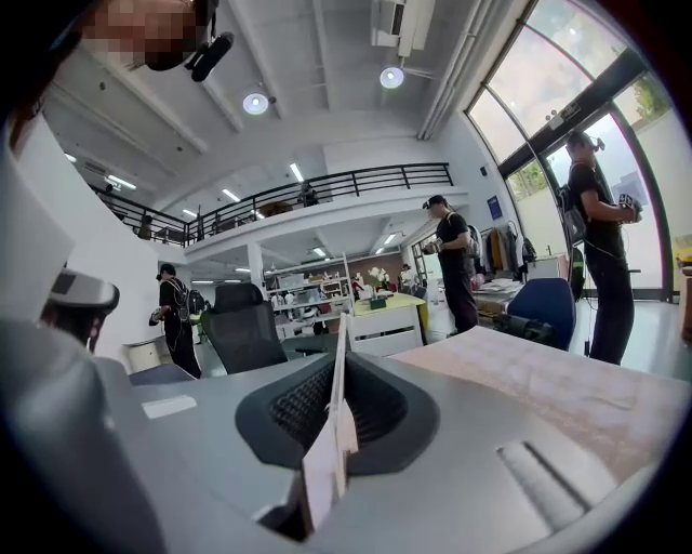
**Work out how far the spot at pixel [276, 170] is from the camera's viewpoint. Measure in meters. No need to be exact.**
5.1 metres

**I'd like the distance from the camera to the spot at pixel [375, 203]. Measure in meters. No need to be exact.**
3.4 metres

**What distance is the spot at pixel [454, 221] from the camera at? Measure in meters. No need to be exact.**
1.6 metres

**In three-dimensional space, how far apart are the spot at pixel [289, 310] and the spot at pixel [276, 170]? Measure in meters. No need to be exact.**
4.9 metres

